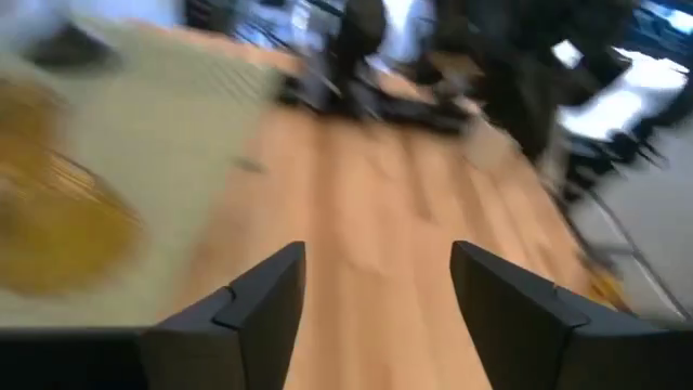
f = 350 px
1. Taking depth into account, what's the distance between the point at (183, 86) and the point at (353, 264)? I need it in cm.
25.5 cm
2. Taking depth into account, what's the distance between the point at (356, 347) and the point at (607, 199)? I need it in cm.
251.8 cm
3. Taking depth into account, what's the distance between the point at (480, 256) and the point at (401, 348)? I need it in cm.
29.3 cm
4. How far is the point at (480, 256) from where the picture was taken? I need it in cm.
9.3 cm
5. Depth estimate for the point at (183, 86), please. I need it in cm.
32.1 cm
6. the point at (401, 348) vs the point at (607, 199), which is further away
The point at (607, 199)
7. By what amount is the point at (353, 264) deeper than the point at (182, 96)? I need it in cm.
9.8 cm
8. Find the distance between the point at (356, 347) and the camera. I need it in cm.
34.3 cm
